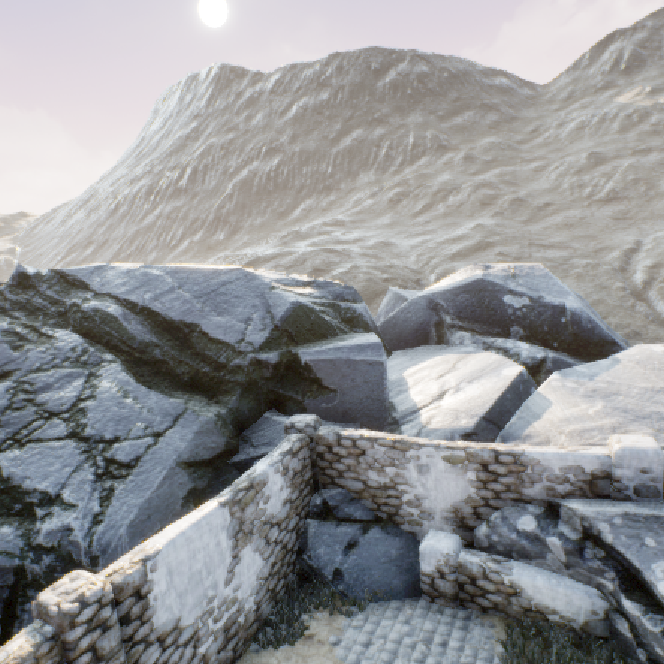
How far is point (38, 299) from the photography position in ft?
47.5

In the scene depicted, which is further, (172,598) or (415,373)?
(415,373)

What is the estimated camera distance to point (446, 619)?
909 centimetres

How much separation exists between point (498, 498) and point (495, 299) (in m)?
9.94

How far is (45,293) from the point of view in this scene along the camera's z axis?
48.0 feet

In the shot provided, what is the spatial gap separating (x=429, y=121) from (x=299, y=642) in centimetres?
8428

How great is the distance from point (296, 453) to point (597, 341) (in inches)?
459

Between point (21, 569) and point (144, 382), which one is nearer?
point (21, 569)

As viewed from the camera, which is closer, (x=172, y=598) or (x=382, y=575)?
(x=172, y=598)

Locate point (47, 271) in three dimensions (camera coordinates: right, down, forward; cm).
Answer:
(-952, -201, 1531)

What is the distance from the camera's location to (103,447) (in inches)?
402

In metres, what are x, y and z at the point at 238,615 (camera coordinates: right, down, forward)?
(-1.70, 5.09, 8.38)

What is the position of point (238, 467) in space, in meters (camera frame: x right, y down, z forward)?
(-2.38, 3.41, 11.80)

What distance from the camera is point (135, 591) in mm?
6315

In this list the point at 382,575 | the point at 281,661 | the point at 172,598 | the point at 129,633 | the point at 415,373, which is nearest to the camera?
the point at 129,633

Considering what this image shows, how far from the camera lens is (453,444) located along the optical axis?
9.76m

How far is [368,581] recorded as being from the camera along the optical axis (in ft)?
32.2

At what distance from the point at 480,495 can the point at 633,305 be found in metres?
26.6

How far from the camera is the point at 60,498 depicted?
30.3 feet

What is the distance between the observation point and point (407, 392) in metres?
14.5

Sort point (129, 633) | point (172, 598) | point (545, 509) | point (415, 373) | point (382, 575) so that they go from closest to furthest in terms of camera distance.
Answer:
point (129, 633) < point (172, 598) < point (545, 509) < point (382, 575) < point (415, 373)

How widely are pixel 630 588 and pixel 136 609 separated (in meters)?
7.62

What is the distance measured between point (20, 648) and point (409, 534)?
742 cm
